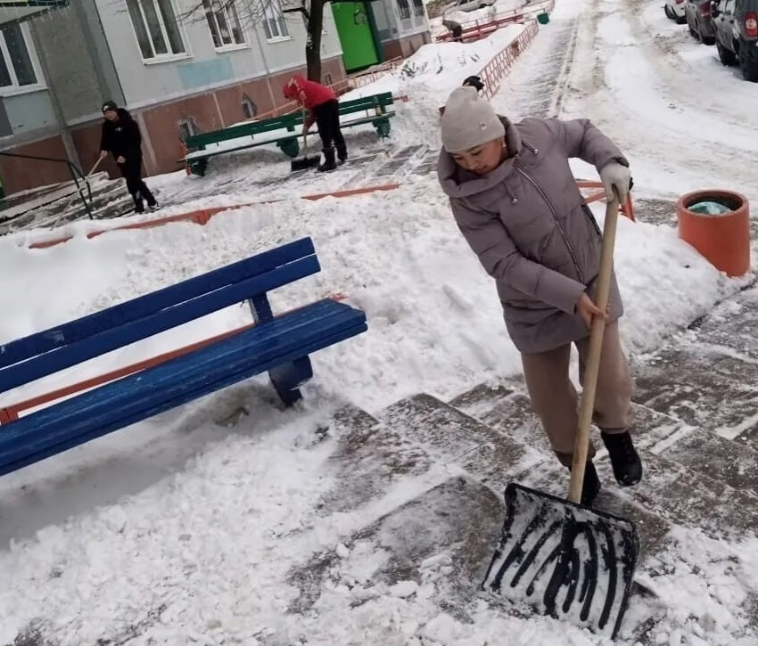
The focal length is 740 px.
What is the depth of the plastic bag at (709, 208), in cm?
485.5
